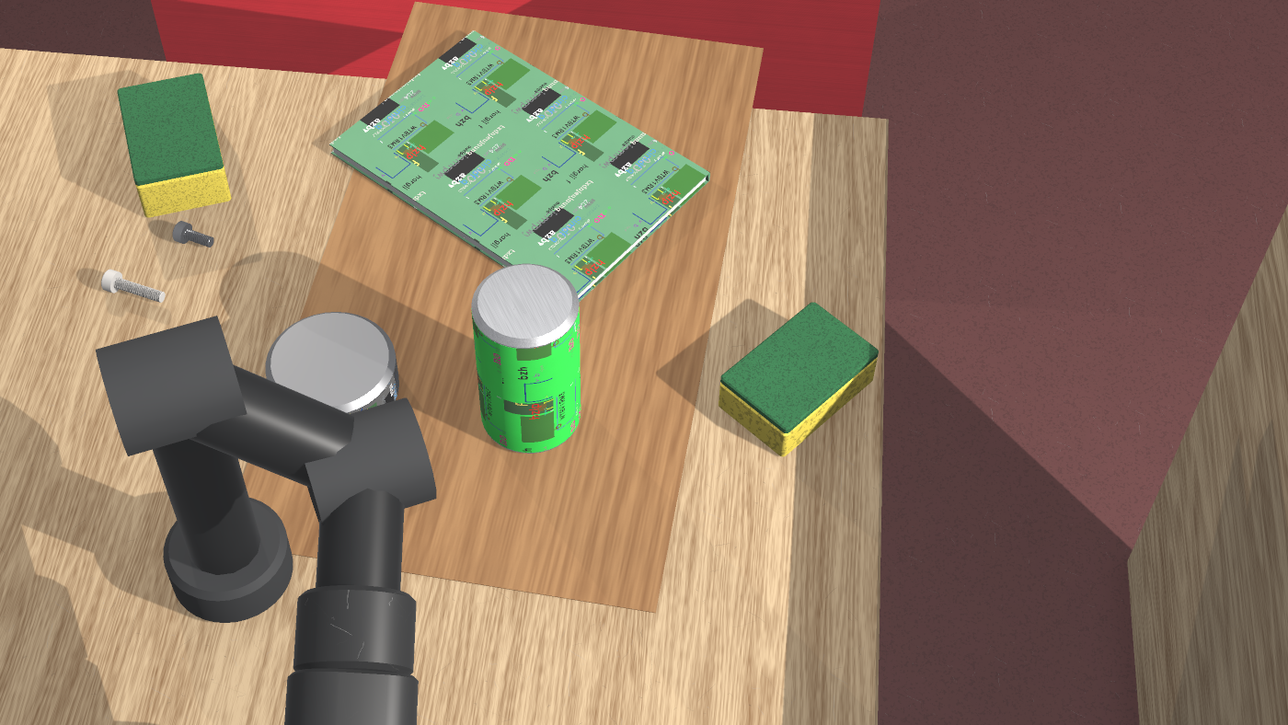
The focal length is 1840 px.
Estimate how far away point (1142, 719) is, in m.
1.765
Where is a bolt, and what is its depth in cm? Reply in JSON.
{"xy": [117, 282], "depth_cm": 126.9}
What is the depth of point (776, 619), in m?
1.134
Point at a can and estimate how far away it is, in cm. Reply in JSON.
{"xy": [336, 361], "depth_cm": 120.1}
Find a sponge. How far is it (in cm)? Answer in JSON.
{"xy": [798, 378], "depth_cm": 120.2}
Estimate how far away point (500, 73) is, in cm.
139.9
